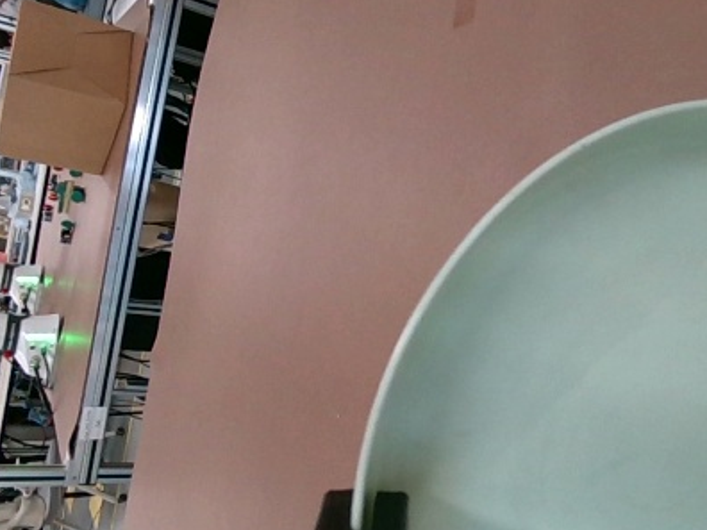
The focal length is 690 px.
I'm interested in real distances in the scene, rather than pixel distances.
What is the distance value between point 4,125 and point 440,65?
1.546m

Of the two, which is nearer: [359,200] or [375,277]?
[375,277]

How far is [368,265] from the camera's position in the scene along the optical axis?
507 millimetres

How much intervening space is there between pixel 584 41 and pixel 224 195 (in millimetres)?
592

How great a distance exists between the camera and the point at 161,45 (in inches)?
63.51

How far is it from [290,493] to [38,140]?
4.839ft

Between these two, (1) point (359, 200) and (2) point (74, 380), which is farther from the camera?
(2) point (74, 380)

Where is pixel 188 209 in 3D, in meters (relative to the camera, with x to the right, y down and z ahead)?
(-0.236, -0.080, 1.020)

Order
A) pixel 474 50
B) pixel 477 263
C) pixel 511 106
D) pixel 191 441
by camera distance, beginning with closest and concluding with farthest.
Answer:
pixel 477 263
pixel 511 106
pixel 474 50
pixel 191 441

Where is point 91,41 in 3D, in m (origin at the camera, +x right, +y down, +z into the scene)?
(-0.639, -0.549, 1.755)

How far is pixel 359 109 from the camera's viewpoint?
55.6 centimetres

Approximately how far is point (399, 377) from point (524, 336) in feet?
0.100

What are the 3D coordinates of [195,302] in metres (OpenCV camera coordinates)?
(-0.202, 0.048, 0.911)

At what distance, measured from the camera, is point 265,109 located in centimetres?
77.0

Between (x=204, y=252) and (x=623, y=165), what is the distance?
800 millimetres

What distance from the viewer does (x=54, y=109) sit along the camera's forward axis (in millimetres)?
1719

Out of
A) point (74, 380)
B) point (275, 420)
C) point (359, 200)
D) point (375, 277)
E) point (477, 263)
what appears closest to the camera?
point (477, 263)

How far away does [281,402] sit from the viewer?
2.021 feet

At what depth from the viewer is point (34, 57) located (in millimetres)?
1670

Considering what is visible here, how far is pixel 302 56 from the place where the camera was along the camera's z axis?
27.15 inches

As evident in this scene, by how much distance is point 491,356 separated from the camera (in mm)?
156

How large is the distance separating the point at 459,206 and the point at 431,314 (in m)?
0.272
